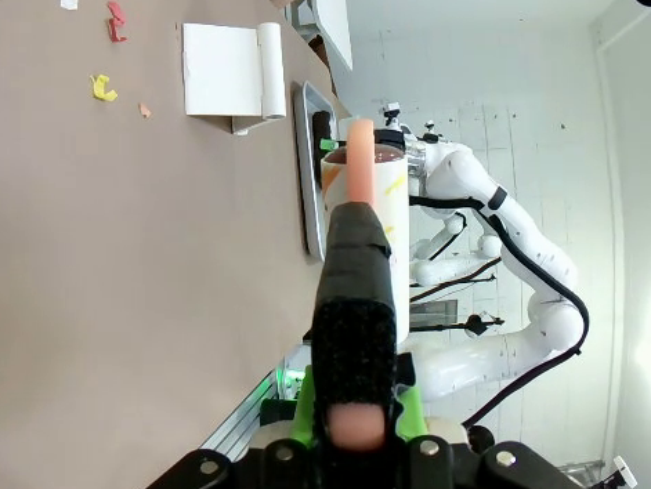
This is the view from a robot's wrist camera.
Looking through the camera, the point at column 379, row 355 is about 0.100 m away.
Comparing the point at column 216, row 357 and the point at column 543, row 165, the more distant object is the point at column 543, row 165.
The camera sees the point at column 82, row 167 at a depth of 0.330 m.
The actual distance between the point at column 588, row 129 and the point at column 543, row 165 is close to 0.505 m.
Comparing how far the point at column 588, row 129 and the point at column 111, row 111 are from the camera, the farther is the point at column 588, row 129.
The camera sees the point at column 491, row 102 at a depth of 3.934 m.
